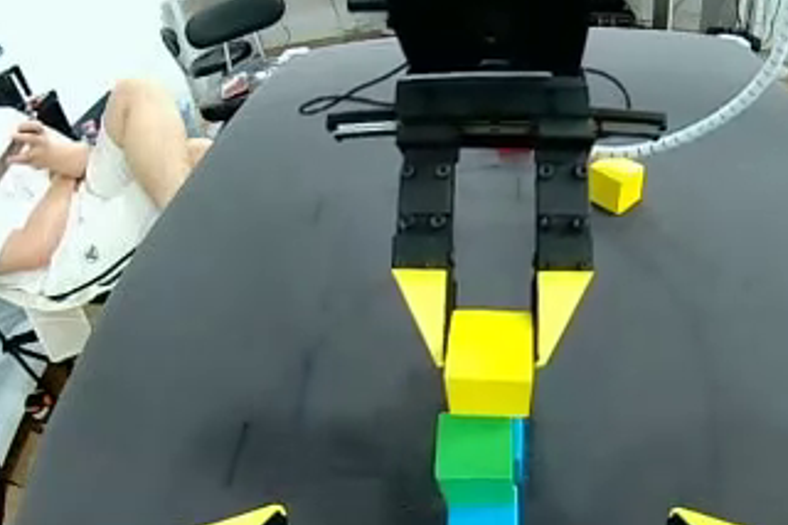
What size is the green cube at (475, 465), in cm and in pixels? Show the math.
Physical size ≈ 3.7 cm
Edge pixels: (475, 417), (475, 506)
Size in the image = 506 − 417 = 89 px
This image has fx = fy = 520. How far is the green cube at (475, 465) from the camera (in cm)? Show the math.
Distance = focal length × physical size ÷ size in the image = 520 × 3.7 ÷ 89 = 21.6 cm
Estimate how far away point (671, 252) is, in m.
0.343
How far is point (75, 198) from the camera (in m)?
0.924
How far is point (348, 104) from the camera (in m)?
0.530
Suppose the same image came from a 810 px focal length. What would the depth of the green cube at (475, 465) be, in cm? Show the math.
Distance = focal length × physical size ÷ size in the image = 810 × 3.7 ÷ 89 = 33.7 cm
